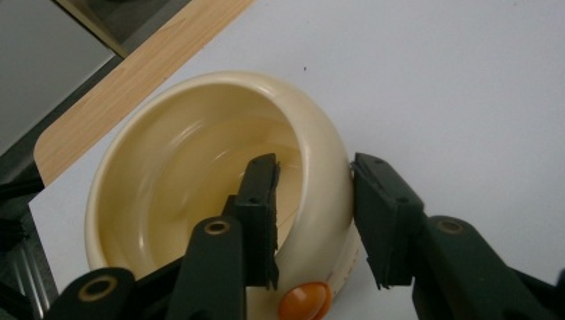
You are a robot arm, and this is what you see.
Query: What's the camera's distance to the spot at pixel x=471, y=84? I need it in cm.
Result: 19.0 centimeters
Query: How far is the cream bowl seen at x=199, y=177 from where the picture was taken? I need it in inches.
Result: 6.6 inches
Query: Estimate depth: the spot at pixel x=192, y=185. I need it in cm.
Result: 16.8 centimeters
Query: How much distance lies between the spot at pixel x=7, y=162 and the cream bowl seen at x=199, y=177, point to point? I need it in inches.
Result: 58.4 inches
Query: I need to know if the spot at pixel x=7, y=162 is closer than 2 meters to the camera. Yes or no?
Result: Yes
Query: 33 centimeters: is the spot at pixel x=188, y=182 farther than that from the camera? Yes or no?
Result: No
